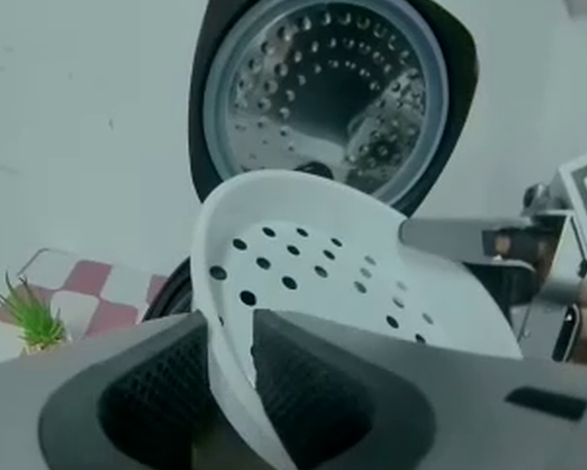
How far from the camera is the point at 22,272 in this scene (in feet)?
1.174

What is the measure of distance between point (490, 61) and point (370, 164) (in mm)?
409

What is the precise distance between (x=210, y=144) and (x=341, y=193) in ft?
0.381

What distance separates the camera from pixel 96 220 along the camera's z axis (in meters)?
0.420

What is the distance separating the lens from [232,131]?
0.784 feet

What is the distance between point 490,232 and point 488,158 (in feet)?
1.468

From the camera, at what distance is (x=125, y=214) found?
1.401 ft

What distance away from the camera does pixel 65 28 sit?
0.269 meters

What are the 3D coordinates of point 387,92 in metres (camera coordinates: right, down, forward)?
(0.091, -0.127, 0.251)

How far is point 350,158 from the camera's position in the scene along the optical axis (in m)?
0.283

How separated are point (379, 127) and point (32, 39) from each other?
0.497m

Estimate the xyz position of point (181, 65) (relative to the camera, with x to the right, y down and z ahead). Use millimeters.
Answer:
(-151, -237, 343)

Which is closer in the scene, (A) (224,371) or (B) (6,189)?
(A) (224,371)

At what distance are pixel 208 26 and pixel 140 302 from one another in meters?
0.410

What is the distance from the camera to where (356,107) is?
0.254 meters

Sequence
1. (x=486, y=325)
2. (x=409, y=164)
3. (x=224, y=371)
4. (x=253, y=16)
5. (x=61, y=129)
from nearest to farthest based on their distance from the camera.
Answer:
(x=224, y=371)
(x=253, y=16)
(x=486, y=325)
(x=409, y=164)
(x=61, y=129)

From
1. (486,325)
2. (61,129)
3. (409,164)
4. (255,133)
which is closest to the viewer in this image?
(486,325)

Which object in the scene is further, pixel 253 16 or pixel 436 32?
pixel 436 32

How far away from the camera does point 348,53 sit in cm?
22.1

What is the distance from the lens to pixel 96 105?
337mm

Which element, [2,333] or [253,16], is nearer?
[253,16]

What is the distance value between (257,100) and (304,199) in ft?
0.321

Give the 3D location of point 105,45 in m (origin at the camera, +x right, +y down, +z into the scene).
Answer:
(-0.258, -0.263, 0.300)
